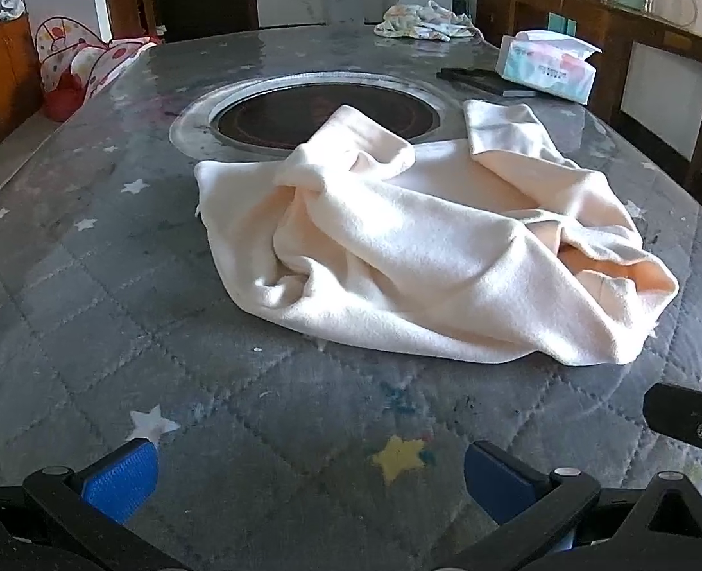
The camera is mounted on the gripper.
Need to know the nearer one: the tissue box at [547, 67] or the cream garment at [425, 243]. cream garment
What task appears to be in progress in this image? Handling or folding fabric
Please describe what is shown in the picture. A two-jawed gripper with blue pads faces a cream fabric item lying on a grey, star-patterned surface, with a round dark inset and a tissue package behind it.
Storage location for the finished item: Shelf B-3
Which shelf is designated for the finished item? The finished item is designated for Shelf B-3.
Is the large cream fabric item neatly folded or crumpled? The cream fabric item is crumpled.
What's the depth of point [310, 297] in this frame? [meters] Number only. 0.209
